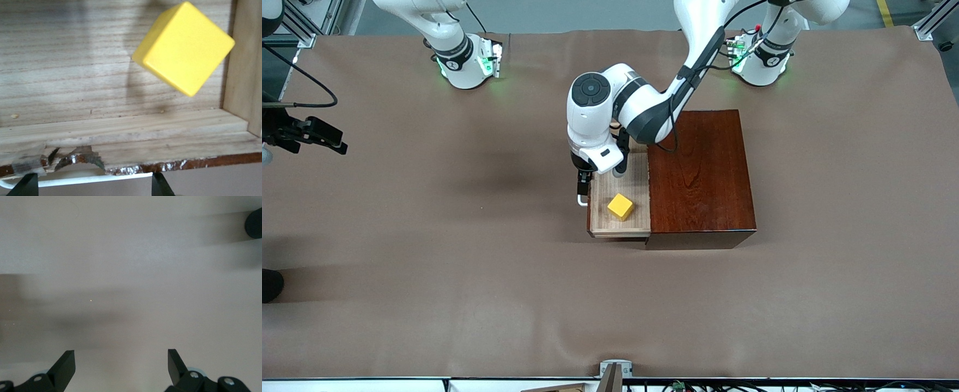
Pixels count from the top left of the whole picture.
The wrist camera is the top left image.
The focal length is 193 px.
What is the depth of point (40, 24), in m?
0.168
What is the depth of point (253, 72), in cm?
16.2
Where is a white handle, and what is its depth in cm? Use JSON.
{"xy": [86, 178], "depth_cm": 18.3}
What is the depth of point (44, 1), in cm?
16.3
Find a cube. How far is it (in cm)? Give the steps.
Location: (184, 48)
Endpoints: (159, 77), (207, 17)
Span in pixels = √((207 − 159)² + (77 − 17)²) = 77 px
True span ≈ 5.1 cm
Distance = focal length × true span / span in pixels = 193 × 5.1 / 77 = 12.8 cm
